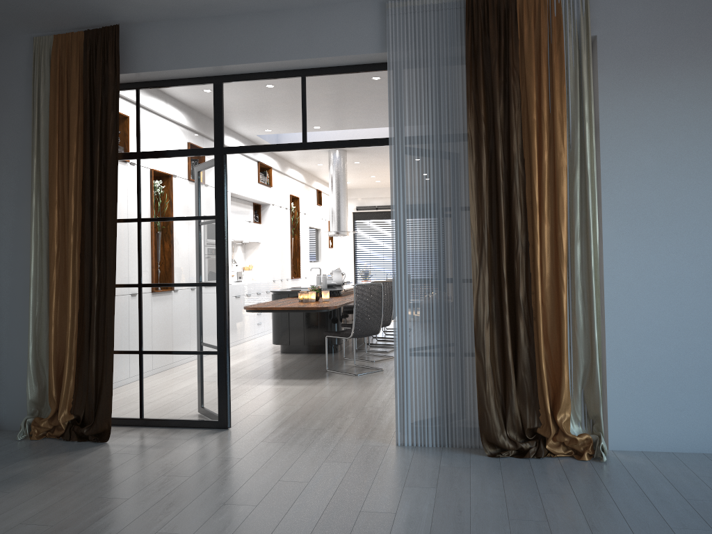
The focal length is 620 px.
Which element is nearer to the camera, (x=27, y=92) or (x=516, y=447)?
(x=516, y=447)

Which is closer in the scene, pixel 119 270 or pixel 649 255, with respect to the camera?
pixel 649 255

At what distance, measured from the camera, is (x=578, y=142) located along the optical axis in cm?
397

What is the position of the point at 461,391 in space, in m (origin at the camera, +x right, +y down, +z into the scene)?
(0.70, 0.94, 4.09)

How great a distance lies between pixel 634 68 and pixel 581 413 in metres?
2.25

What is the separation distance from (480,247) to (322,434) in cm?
179

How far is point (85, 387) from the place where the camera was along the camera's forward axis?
4.53 metres

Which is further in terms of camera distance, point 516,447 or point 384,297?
point 384,297

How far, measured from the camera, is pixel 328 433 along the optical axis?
14.8 feet

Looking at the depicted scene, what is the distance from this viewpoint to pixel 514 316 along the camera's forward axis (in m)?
4.00

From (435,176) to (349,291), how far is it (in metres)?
5.09

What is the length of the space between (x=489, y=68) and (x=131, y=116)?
109 inches

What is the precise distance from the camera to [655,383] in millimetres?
3940

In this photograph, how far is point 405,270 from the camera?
4.21 metres

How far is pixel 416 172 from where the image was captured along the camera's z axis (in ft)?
13.8

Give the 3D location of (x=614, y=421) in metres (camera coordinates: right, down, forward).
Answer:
(1.67, 1.10, 3.98)

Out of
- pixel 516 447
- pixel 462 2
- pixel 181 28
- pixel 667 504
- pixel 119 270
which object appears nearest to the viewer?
pixel 667 504

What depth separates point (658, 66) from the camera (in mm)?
3970

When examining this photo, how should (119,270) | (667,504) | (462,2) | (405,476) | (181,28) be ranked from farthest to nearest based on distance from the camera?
(119,270), (181,28), (462,2), (405,476), (667,504)

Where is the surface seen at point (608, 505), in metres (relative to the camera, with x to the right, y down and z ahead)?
(1.26, 1.28, 3.08)

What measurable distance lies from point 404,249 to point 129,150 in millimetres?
2354

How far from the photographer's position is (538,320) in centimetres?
391

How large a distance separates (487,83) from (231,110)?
6.35 feet
